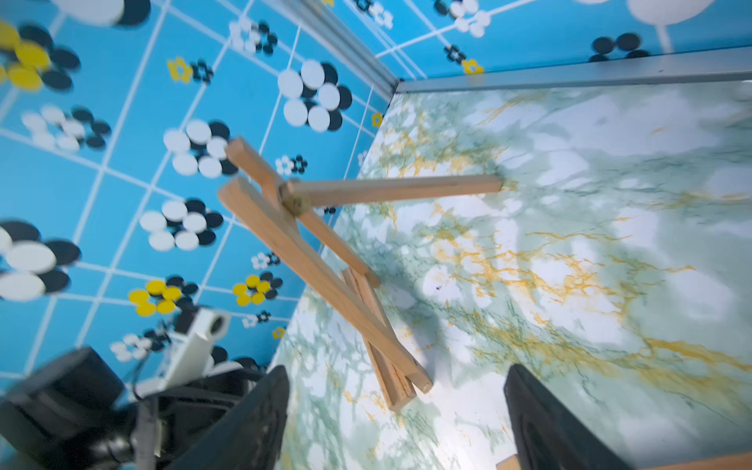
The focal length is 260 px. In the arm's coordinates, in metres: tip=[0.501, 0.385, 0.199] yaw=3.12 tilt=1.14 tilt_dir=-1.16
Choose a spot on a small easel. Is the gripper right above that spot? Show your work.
Small easel: at (267, 211)
Spot straight below the gripper: (545, 385)
Offset right in the picture ≈ -0.072 m
Offset up in the picture ≈ 0.083 m
Picture right, in the arm's axes = (cos(yaw), sin(yaw)) = (cos(3.12), sin(3.12)) = (-1.000, 0.022)
Picture up, in the arm's axes = (-sin(yaw), cos(yaw)) = (-0.022, -1.000)
Move = offset right × picture right + offset up × picture up = -0.072 × (-1.000, 0.022) + 0.083 × (-0.022, -1.000) = (0.070, -0.085) m
Target = tip + move = (0.501, 0.385) + (0.070, -0.085) = (0.571, 0.300) m
Length of the move = √(0.070² + (-0.085)²) = 0.110 m
Lined up (within 0.02 m)? 0.110 ≥ 0.02, so no
